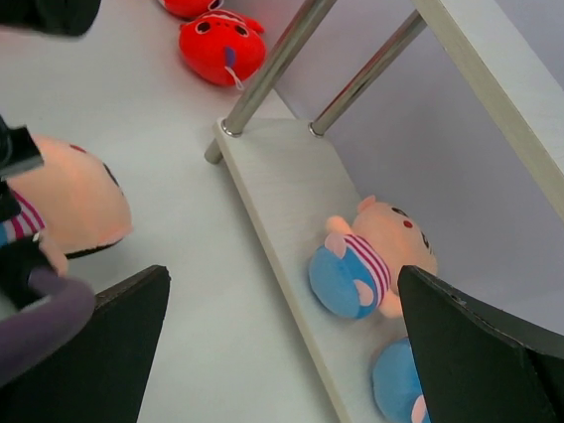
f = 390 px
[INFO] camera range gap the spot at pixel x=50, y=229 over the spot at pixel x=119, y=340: 17 centimeters
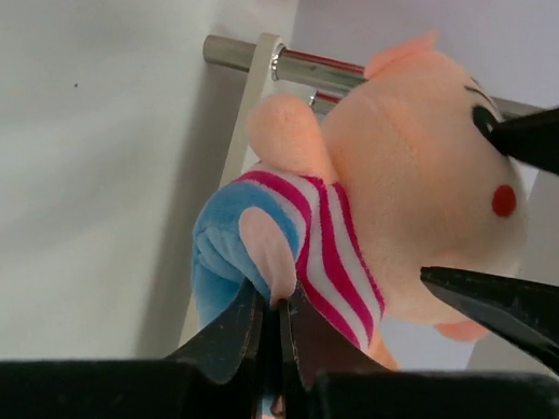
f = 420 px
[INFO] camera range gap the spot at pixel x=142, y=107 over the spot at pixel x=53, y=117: 7 centimeters
